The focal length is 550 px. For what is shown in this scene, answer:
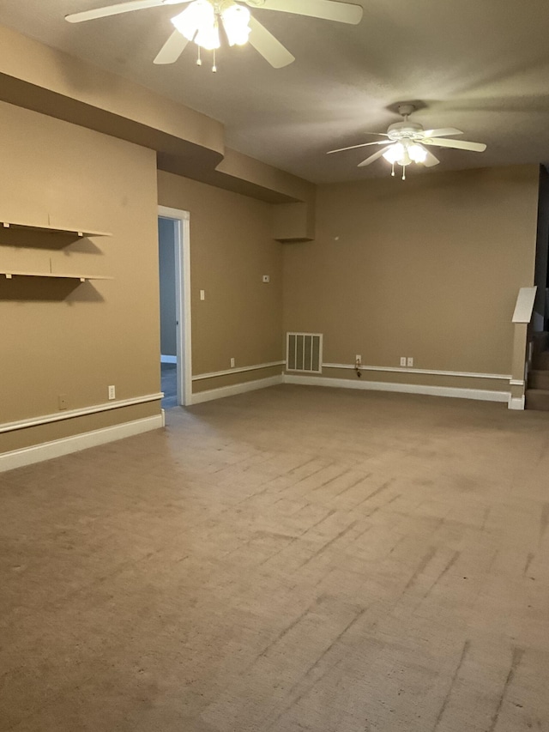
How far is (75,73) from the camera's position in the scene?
3.63 meters

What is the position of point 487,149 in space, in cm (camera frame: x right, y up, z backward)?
(216, 219, -561)

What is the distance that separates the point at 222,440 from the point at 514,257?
13.5 ft

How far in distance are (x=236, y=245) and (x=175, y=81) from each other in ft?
9.46

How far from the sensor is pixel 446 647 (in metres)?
1.95

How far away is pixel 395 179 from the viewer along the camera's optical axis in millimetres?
6895

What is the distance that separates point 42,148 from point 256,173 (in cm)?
272

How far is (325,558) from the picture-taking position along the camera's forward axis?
259 cm

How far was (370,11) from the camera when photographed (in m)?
3.01

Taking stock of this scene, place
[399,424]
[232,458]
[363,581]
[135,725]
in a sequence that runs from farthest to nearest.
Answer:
1. [399,424]
2. [232,458]
3. [363,581]
4. [135,725]

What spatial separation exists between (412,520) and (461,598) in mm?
777

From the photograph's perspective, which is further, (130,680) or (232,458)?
(232,458)

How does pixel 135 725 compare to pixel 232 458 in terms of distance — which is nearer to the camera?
pixel 135 725

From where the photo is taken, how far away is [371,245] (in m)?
7.23

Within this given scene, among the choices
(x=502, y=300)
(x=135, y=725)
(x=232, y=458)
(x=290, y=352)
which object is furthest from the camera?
(x=290, y=352)

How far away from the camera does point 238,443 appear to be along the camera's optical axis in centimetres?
456

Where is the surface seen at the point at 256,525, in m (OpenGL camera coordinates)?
(-0.09, -0.85, -2.94)

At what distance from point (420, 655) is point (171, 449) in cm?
285

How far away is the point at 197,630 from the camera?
204cm

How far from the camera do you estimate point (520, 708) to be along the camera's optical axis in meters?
1.66

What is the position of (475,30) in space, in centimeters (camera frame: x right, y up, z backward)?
(117, 196, -323)

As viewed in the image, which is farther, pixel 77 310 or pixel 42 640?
pixel 77 310

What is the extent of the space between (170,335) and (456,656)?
329 inches
